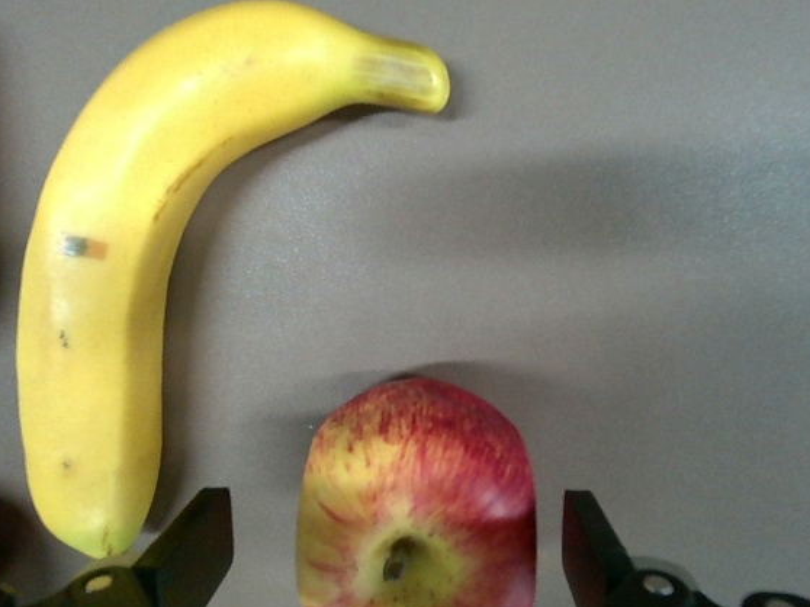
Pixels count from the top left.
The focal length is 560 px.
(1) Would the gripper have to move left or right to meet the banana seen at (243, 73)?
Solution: left
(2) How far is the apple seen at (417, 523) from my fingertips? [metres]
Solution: 0.04
